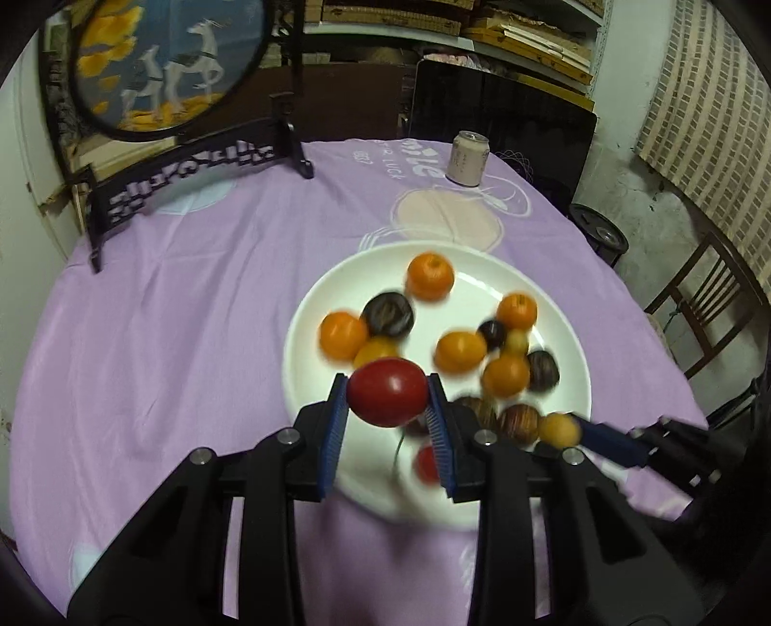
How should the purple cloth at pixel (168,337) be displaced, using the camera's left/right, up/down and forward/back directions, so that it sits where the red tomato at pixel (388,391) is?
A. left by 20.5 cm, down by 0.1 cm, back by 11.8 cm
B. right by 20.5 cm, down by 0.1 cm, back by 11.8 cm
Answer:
B. right by 20.5 cm, down by 0.1 cm, back by 11.8 cm
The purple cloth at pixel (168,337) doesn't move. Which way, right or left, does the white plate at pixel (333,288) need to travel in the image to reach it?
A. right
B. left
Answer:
B. left
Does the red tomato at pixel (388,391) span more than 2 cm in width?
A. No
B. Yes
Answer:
B. Yes
